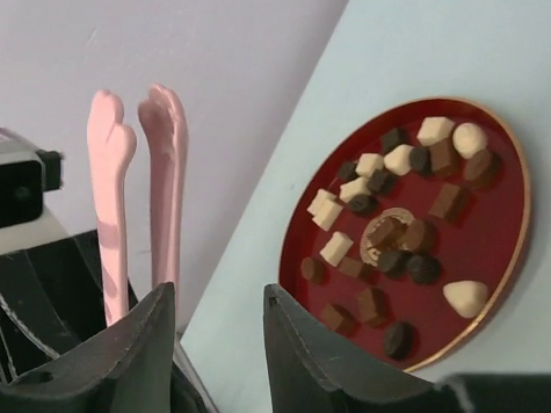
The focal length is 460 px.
1. To put the chocolate at [480, 168] at the red plate at [480, 248], which way in the frame must it move? Answer with up or down.
Down.
2. To keep away from the chocolate at [480, 168], should the gripper head left or head right?
Left.
3. Name the horizontal side of the red plate at [480, 248], as seen in the picture, where the gripper is.
Left.
